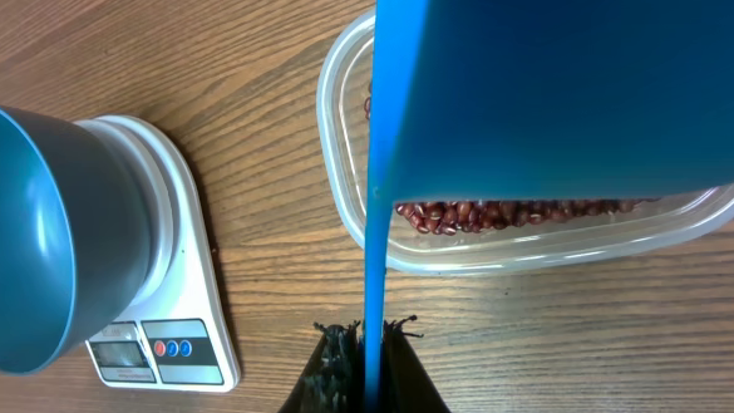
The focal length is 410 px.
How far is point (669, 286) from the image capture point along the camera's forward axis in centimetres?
19.8

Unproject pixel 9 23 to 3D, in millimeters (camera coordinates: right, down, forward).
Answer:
(-331, -170, 379)

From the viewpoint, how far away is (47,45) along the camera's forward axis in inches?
14.24

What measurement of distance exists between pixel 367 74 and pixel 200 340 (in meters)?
0.234

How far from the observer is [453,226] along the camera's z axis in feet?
0.629

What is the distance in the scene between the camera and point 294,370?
297 mm

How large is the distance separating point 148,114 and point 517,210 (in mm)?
289

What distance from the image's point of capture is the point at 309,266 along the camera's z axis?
0.281 m

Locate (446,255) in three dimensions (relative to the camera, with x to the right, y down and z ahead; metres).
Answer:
(0.033, 0.020, 0.170)

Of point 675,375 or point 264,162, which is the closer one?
point 675,375

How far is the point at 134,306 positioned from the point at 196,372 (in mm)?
71

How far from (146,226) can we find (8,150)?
0.118 metres

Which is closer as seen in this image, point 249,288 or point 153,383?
point 249,288

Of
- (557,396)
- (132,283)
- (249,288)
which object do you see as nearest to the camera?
(557,396)

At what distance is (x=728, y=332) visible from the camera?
191 mm

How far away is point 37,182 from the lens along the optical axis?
30.6 cm

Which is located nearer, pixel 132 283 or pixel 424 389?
pixel 424 389

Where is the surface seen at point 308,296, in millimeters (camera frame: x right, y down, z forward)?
(-41, 63, 285)

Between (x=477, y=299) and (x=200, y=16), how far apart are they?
0.271 metres

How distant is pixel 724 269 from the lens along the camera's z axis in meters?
0.188

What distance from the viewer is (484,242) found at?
0.547 feet

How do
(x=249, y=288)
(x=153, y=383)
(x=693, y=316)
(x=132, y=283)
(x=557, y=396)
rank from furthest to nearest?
(x=153, y=383), (x=249, y=288), (x=132, y=283), (x=557, y=396), (x=693, y=316)

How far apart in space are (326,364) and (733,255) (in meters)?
0.213
